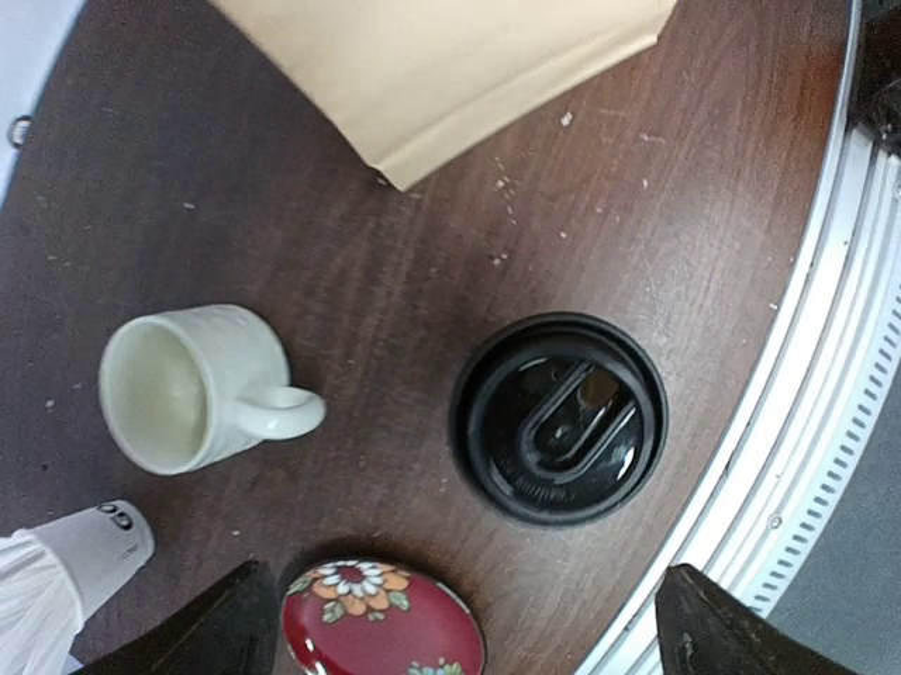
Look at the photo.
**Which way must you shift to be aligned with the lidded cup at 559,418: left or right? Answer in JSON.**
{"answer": "right"}

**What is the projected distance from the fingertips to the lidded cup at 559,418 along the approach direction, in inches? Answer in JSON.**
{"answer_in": 3.3}

